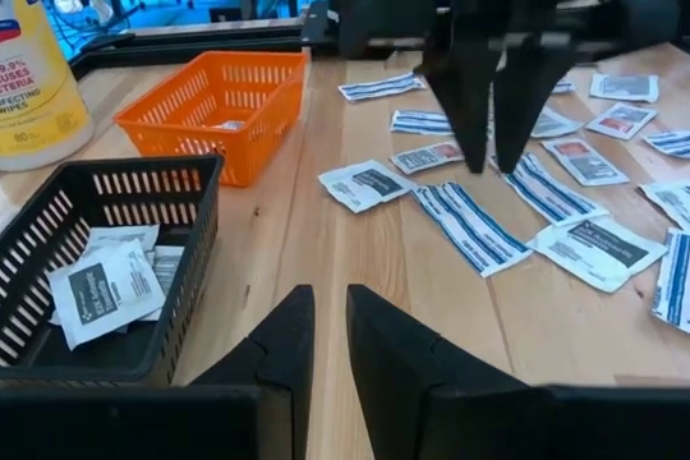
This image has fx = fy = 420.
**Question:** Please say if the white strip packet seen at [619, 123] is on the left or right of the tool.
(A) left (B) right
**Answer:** (B)

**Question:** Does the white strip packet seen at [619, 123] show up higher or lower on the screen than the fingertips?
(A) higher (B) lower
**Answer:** (A)

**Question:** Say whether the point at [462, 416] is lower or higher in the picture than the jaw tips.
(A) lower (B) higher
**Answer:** (A)

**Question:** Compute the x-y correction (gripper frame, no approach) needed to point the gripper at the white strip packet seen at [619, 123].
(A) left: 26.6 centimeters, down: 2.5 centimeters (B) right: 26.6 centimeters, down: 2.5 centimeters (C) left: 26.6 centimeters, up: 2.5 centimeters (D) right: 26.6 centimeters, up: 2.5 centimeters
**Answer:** (D)

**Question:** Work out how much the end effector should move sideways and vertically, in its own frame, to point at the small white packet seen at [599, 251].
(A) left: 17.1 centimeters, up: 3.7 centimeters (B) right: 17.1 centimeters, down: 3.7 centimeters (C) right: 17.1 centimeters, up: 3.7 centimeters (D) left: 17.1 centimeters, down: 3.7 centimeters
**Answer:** (B)

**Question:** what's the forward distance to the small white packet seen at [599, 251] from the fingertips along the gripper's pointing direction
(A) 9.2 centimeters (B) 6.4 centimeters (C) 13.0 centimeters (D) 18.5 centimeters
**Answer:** (C)

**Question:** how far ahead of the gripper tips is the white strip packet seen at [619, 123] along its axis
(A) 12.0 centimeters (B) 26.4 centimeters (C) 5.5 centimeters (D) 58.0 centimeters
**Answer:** (B)

